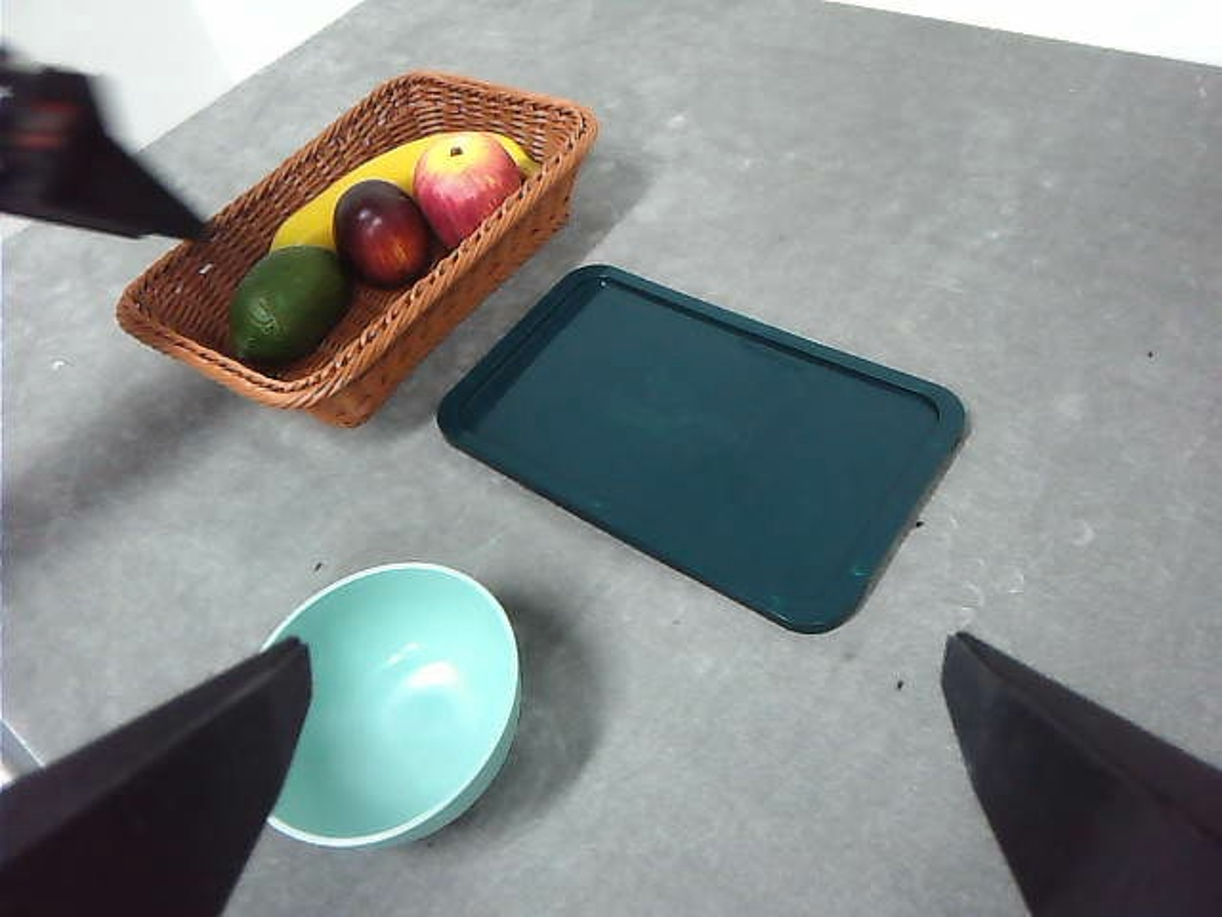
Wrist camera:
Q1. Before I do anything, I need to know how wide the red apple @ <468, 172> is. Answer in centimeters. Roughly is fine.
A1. 6 centimeters

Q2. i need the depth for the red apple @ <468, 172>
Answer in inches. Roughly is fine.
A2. 21 inches

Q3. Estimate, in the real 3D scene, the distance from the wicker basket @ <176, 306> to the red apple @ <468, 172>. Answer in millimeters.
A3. 203 millimeters

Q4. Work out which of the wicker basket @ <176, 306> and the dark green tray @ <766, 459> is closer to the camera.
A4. the dark green tray

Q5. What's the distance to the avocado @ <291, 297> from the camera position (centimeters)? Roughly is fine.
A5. 52 centimeters

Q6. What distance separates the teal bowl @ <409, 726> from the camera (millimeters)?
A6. 394 millimeters

